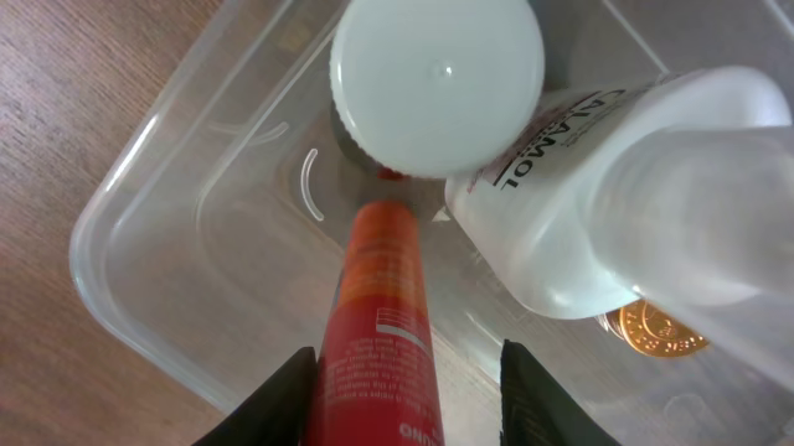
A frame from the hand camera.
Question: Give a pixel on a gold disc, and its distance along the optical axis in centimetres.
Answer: (651, 328), 13.4 cm

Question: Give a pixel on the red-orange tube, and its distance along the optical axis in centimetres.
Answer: (377, 323), 9.0 cm

